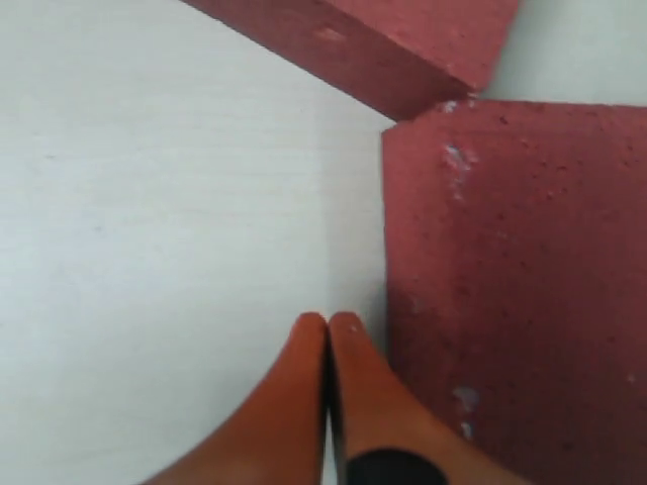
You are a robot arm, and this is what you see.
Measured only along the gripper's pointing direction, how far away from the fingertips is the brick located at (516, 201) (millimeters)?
11 mm

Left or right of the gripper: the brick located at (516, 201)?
Right

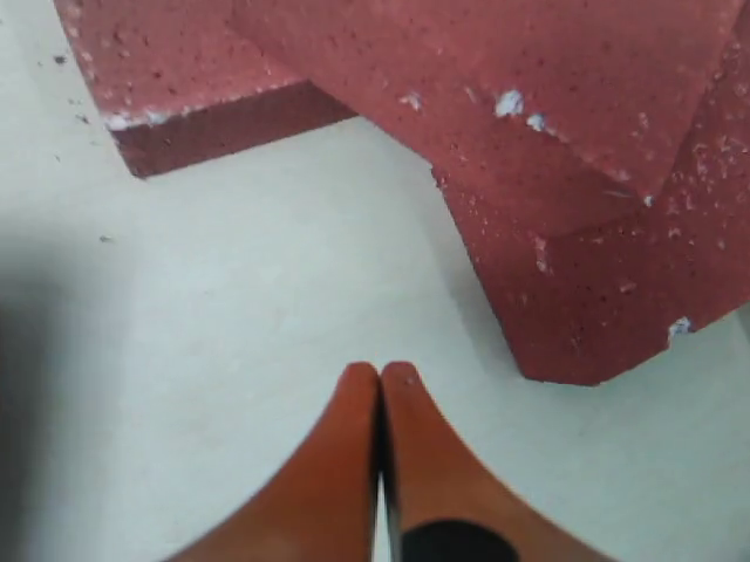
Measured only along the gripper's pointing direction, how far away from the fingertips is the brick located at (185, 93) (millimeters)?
72 mm

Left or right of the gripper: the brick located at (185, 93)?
Left

